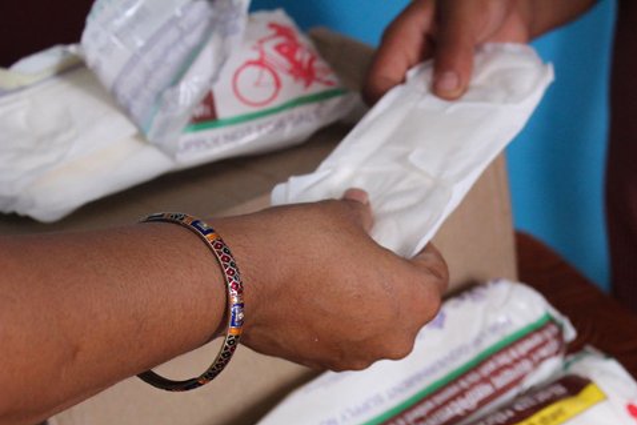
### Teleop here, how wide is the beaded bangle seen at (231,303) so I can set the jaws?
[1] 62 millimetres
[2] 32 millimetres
[1] 62 millimetres

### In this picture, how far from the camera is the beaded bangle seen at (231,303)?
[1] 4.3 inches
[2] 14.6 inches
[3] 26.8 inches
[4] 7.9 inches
[3] 26.8 inches

